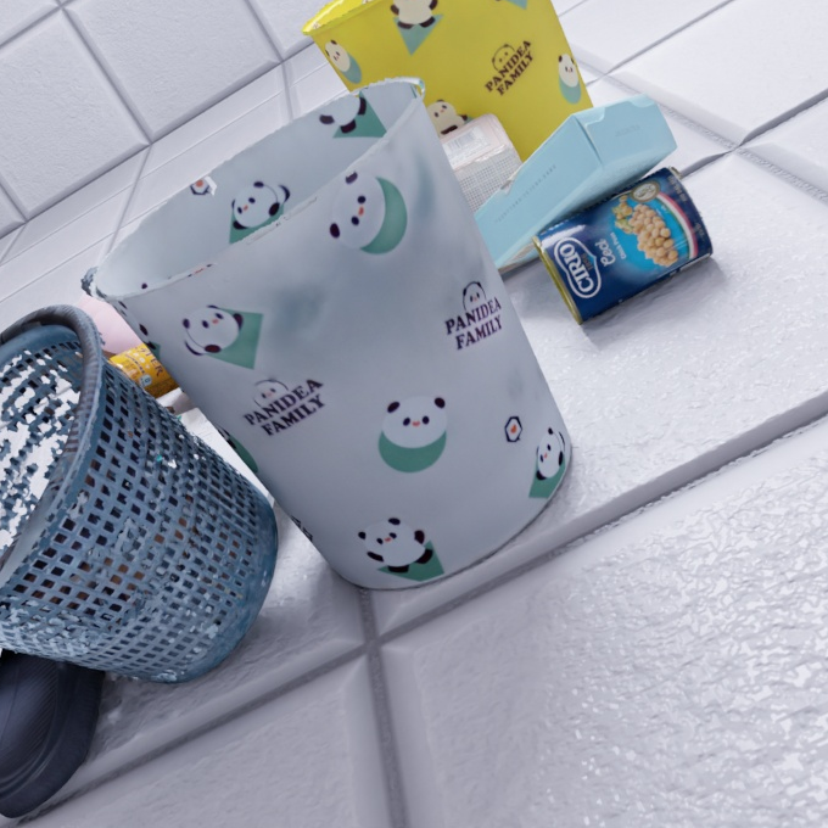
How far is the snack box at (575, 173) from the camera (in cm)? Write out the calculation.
Endpoints: (482, 237), (658, 106)
True size ≈ 16.9 cm
Apparent size = sqrt((658 - 482)^2 + (237 - 106)^2) = 219 px
Focal length ≈ 1120 px
Distance from the camera = focal length * true size / apparent size = 1120 * 16.9 / 219 = 86.4 cm
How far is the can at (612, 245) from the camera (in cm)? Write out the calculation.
Endpoints: (553, 281), (696, 205)
True size ≈ 12.0 cm
Apparent size = sqrt((696 - 553)^2 + (281 - 205)^2) = 162 px
Distance from the camera = focal length * true size / apparent size = 1120 * 12.0 / 162 = 83.0 cm
